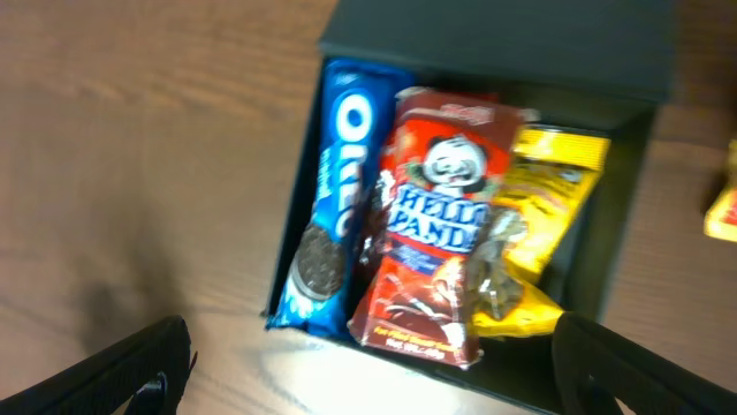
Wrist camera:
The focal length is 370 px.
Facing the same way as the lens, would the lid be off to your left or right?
right

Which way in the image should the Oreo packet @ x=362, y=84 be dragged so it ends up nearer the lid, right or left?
right

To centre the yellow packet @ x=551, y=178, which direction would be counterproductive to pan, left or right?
left

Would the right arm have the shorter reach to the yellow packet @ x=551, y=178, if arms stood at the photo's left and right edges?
yes

